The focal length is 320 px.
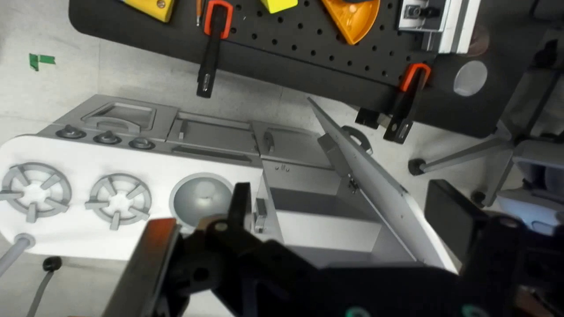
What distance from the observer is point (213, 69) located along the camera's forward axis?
38.1cm

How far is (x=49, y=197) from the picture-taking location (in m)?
0.74

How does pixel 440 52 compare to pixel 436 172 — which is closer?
pixel 440 52

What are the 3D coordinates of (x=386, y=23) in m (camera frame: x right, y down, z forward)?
(0.135, -0.179, 0.424)

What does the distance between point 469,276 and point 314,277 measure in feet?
0.12

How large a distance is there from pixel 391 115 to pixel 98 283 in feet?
5.05

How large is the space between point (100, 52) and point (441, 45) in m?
1.05

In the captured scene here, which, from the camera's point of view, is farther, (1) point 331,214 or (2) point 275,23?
(1) point 331,214

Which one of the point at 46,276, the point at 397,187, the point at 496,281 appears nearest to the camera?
the point at 496,281

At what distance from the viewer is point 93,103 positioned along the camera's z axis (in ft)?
3.24

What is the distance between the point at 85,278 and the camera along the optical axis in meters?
1.45

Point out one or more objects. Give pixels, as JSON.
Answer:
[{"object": "door panel", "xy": [374, 175]}]

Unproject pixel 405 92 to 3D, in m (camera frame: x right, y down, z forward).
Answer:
(0.171, -0.095, 0.455)

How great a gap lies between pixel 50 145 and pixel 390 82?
710 millimetres

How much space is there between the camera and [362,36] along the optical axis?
1.343 ft

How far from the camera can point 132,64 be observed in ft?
3.57

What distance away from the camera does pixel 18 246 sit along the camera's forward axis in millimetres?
756

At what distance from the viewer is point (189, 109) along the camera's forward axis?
46.71 inches
